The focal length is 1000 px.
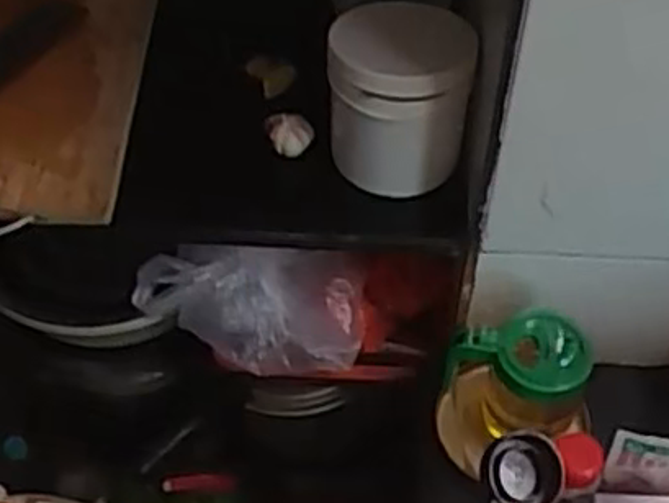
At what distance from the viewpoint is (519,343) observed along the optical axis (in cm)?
88.7

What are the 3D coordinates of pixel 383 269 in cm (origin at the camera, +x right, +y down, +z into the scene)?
(5.0, 1.8, 101.7)

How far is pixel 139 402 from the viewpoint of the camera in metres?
1.291

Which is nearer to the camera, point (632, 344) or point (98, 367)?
point (632, 344)

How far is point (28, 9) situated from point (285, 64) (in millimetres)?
328

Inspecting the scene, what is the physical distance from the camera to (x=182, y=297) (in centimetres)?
103.2

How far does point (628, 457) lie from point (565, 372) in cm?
9.4

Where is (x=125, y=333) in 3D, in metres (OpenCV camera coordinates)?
(-0.225, 0.089, 1.094)

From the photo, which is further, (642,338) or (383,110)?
(642,338)

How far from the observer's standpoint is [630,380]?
1002 mm

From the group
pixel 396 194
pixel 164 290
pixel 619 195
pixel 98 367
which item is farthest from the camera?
pixel 98 367

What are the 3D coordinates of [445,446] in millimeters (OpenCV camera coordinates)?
(109, 190, 970)

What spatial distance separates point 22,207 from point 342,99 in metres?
0.306

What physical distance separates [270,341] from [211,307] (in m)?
0.069

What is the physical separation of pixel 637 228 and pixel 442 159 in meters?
0.181

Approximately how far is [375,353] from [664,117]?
39.4cm

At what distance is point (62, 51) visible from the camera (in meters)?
1.084

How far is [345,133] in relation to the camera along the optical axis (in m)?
0.908

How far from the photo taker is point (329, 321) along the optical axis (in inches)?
40.72

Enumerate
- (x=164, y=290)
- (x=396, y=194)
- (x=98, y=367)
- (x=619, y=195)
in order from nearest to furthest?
1. (x=619, y=195)
2. (x=396, y=194)
3. (x=164, y=290)
4. (x=98, y=367)

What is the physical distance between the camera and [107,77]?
1.047m

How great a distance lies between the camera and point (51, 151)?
0.952m

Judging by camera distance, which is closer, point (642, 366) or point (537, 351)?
point (537, 351)
